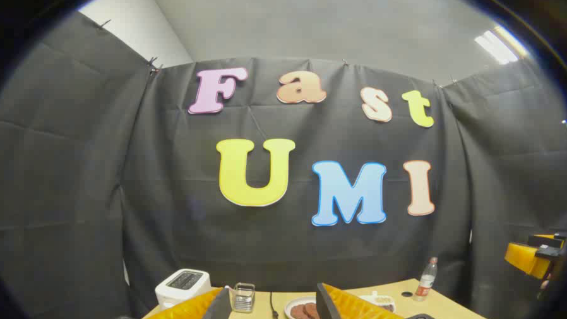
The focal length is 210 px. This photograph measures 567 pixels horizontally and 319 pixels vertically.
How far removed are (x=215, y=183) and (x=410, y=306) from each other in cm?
108.1

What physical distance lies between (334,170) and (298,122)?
309 millimetres

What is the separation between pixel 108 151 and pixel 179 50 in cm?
192.3

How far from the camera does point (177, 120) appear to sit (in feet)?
3.055

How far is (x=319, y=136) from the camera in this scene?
95.6 cm

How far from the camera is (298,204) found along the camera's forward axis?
0.872 m

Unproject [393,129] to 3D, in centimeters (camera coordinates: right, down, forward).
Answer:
(60.9, -21.4, 100.7)

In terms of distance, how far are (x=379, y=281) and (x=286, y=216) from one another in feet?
2.142

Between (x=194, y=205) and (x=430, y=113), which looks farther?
(x=430, y=113)

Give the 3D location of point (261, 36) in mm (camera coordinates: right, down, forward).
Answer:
(-234, -1697, 2003)

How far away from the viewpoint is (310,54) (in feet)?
7.353

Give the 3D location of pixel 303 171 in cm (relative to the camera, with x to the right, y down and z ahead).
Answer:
(9.0, 6.0, 90.8)

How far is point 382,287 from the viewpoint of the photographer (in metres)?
0.729

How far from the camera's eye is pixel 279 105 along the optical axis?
98.2 cm

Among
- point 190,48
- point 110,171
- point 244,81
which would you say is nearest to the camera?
point 110,171

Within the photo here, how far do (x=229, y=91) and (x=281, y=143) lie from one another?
0.429m

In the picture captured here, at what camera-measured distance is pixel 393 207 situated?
897mm

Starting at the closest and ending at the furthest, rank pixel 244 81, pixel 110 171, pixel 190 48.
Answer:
pixel 110 171
pixel 244 81
pixel 190 48

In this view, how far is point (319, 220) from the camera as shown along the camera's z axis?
0.856 m

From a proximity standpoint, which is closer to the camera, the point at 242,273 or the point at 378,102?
the point at 242,273

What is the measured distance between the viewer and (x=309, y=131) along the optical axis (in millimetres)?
958

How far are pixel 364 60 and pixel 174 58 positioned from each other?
2268mm
